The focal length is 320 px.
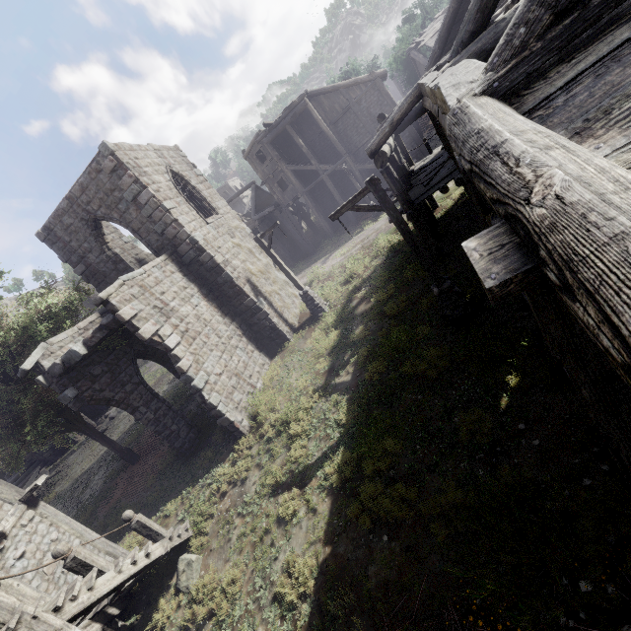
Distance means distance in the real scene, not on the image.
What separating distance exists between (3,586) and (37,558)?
116 centimetres

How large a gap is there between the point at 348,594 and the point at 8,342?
1436 centimetres

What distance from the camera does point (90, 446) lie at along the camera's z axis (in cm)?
2341

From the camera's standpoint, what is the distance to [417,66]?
88.4 feet

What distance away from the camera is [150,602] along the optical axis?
862 cm

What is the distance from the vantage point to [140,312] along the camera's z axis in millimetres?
11000

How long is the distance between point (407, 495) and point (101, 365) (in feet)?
39.0

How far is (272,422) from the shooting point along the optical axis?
38.1 feet

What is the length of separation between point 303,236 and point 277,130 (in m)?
8.81

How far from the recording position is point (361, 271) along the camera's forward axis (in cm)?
1814

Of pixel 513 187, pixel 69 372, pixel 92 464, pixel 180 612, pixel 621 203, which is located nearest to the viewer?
pixel 621 203

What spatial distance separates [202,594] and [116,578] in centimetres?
221

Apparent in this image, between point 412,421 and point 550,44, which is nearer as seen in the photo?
point 550,44

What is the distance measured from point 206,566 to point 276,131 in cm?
2788

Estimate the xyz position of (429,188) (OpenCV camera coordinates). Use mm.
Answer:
(4249, -4728, 11773)

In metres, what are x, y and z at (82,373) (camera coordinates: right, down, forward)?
(-8.50, 2.10, 11.50)

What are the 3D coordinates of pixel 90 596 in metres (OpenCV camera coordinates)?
(-4.13, 5.16, 5.79)

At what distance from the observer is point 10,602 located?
4.78m

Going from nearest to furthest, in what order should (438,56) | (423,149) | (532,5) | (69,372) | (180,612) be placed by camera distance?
1. (532,5)
2. (180,612)
3. (69,372)
4. (438,56)
5. (423,149)

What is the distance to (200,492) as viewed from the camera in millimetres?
11023

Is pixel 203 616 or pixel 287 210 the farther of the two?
pixel 287 210

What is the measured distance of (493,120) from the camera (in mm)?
1900
